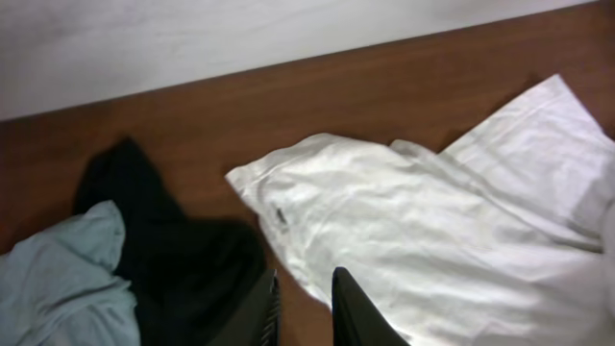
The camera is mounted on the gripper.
The white cloth at <477, 269>: nearer than 48cm to the end effector's fingertips?
Yep.
